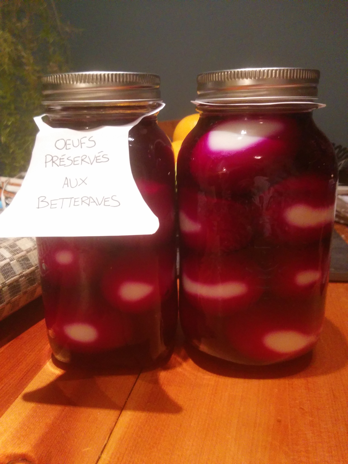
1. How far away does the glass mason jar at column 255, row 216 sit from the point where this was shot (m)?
Approx. 0.322m.
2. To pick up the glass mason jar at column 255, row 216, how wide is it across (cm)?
Approx. 8.9cm.
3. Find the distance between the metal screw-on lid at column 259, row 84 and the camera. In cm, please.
Approx. 30.7cm.
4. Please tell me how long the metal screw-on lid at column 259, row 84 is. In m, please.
Approx. 0.066m.
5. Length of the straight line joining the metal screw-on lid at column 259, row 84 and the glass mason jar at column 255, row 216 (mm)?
Approx. 73mm.
